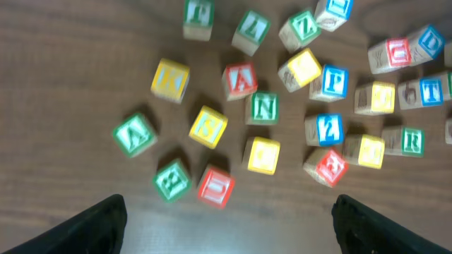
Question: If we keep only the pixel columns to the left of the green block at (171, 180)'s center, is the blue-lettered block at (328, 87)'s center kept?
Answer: No

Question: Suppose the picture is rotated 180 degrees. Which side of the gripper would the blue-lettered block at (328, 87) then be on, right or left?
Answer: Left

